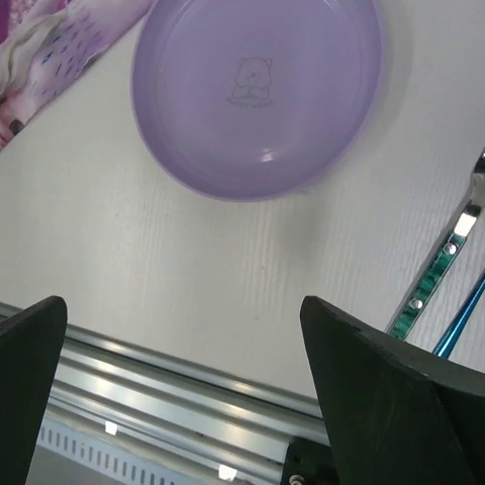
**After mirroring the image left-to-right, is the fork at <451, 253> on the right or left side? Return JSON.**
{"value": "left"}

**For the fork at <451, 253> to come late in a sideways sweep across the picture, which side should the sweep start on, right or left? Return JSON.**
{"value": "left"}

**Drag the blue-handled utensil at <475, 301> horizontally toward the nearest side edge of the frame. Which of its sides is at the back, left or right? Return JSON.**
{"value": "left"}

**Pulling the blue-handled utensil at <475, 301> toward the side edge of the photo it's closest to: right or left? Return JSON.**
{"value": "right"}

